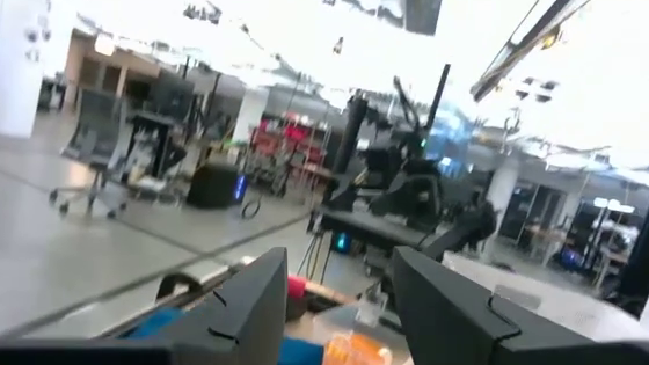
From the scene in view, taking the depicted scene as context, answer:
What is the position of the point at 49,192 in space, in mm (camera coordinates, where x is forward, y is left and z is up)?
(3532, 2694, -101)

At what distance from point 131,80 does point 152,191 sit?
5.223 feet

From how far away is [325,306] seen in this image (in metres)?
0.806

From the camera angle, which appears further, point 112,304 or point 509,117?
point 509,117

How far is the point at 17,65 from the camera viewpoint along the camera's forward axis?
459.5 cm

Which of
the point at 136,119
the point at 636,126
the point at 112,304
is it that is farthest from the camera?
the point at 636,126

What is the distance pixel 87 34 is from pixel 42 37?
0.530 m

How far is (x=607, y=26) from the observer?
169.12 inches

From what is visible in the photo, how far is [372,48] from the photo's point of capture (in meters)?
5.173

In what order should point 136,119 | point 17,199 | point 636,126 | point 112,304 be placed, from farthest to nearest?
point 636,126, point 136,119, point 17,199, point 112,304

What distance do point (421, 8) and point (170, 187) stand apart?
381.6 centimetres

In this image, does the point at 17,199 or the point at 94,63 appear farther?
the point at 94,63

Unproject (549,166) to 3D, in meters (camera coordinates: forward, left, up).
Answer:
(4.984, -2.931, 0.208)

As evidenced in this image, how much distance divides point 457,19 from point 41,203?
4895mm

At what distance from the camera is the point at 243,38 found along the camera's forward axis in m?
5.179

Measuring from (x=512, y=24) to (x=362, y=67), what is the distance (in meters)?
1.863

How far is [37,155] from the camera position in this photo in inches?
184.70

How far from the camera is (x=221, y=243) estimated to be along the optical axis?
368.1 cm

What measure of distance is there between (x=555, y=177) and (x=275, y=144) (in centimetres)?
381.1

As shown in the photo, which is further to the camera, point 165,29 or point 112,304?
point 165,29

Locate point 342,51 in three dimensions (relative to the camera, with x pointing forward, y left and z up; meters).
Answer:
(5.202, -0.240, 1.789)

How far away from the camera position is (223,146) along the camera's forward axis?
5.327 meters

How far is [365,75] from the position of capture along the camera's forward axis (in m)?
5.235
